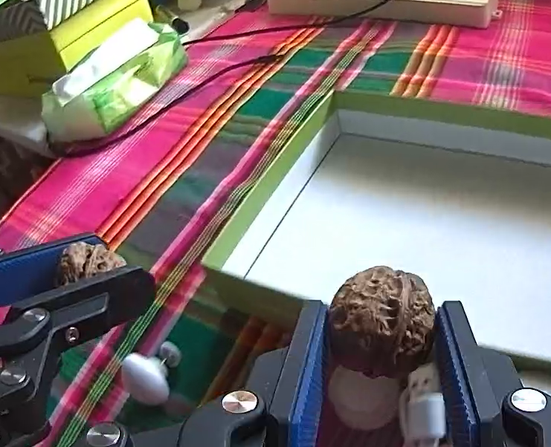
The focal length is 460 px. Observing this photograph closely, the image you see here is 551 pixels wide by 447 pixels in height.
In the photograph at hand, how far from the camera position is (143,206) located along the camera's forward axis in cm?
30.4

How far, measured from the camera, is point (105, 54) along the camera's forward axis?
38.4 cm

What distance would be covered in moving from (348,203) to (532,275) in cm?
10.8

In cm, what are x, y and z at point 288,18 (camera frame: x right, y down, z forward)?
(0.7, -22.7, 47.8)

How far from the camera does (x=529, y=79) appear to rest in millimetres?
296

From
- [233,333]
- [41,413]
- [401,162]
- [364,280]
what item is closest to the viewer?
[41,413]

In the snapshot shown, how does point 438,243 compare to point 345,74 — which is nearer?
point 438,243

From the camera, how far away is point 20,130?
18.39 inches

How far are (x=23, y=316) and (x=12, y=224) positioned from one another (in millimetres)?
264

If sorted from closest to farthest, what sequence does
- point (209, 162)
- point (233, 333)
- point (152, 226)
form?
point (233, 333)
point (152, 226)
point (209, 162)

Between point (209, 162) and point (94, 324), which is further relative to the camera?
point (209, 162)

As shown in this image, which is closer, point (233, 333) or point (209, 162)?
point (233, 333)

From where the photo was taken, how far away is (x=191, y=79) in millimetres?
416

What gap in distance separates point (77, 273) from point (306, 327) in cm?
8.6

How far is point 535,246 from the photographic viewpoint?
7.90 inches

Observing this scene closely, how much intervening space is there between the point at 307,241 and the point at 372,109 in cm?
9.5

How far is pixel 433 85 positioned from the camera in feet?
1.04

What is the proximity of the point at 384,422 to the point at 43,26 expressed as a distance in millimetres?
426

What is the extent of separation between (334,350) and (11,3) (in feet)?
1.58

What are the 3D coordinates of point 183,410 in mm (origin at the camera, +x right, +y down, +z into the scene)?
(-45, 85, 196)

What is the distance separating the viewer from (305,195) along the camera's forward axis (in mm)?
266

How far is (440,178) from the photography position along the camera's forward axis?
9.77 inches

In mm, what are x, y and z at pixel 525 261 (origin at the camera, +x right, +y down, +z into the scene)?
(119, 20, 196)
